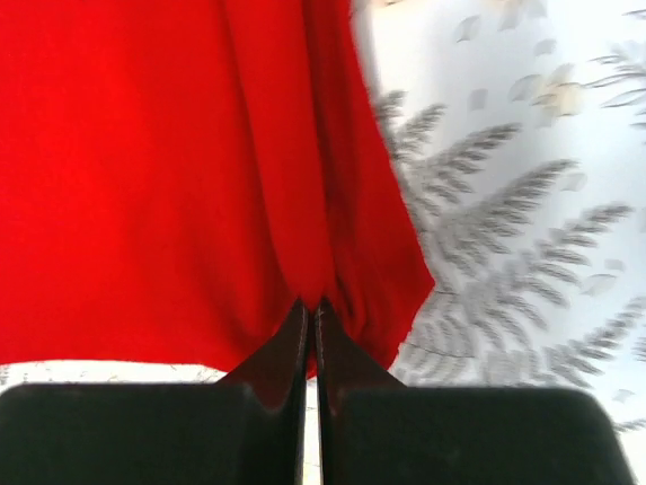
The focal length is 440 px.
How far are the point at (174, 133) and the point at (281, 33) from each other? (in centimeters)
5.1 cm

Camera distance of the point at (174, 133)? (in centimeters)
14.9 cm

For this image, determine the depth of the point at (509, 355). (in centimeters)
14.5 cm

Please determine whether the point at (417, 307) is closer to the camera than the point at (313, 21).
No

10 cm — is the point at (79, 122) closer than that to the camera?
No

Of the point at (281, 33) and the point at (2, 344), which sits deeper in the scene?
The point at (2, 344)

